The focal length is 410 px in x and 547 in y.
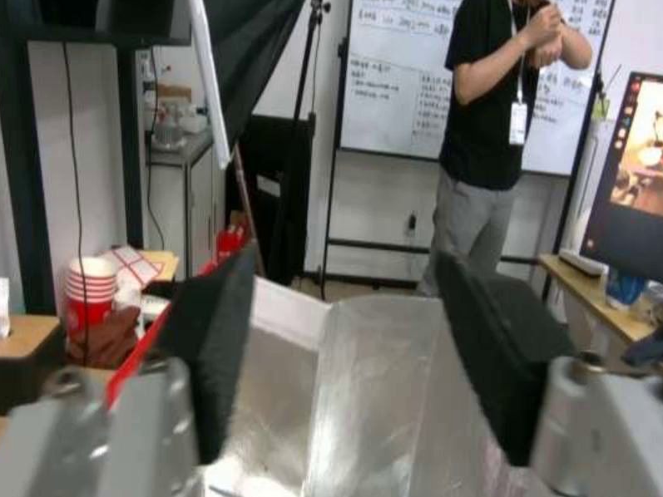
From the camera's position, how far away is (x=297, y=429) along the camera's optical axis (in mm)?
355

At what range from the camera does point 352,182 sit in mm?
2730

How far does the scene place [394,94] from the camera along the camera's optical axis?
7.988 feet

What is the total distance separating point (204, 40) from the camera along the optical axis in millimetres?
1017

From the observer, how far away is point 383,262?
2.92 meters

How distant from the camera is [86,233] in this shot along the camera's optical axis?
3.578 feet

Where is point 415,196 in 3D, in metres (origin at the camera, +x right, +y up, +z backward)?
(0.571, 0.266, -2.813)

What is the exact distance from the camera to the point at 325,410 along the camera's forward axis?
1.144ft

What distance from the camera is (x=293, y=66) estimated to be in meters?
2.53

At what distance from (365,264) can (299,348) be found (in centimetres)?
258.0

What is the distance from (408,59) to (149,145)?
1520mm

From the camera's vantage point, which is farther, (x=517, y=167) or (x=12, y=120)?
(x=517, y=167)

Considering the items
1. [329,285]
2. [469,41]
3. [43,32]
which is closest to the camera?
[43,32]

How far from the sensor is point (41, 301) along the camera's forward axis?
77.1 centimetres

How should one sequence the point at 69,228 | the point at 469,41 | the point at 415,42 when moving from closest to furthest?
the point at 69,228
the point at 469,41
the point at 415,42

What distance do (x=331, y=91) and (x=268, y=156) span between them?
0.51m

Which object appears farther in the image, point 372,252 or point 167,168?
point 372,252

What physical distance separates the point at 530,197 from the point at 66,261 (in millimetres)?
2871

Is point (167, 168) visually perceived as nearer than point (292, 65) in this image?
Yes

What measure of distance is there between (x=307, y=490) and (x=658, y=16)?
3.34 m

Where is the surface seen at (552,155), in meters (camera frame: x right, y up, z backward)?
(1.445, 0.455, -2.712)

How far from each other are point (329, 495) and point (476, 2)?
1652mm

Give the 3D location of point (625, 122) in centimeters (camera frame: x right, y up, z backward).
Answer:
(73.2, 23.6, -104.1)
